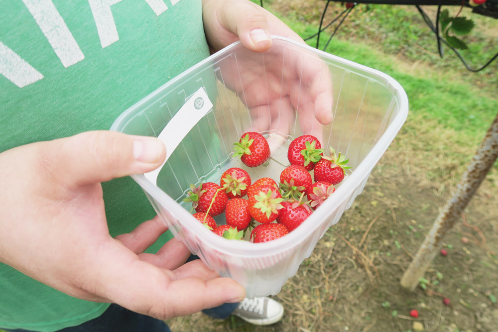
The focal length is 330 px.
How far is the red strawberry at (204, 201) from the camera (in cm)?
27.7
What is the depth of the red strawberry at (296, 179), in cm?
28.0
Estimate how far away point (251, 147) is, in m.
0.308
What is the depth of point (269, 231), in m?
0.234
